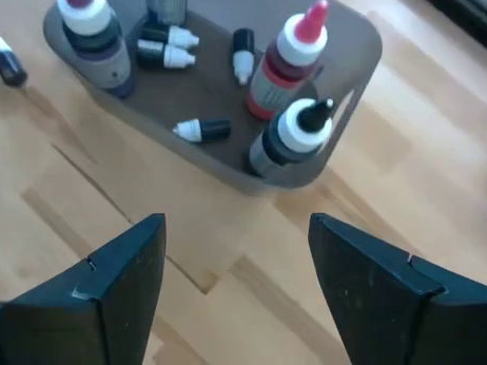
How big is the sideways gap from the hand to the bottle seen at [286, 65], and which way in m? -> About 0.035 m right.
How far forward of the tool tip is the bottle seen at [286, 65], along the tool axis in m? -> Still 0.132 m.
In image space from the wrist cam, does the gripper go up or down toward the bottle seen at [286, 65]? -> The answer is up.
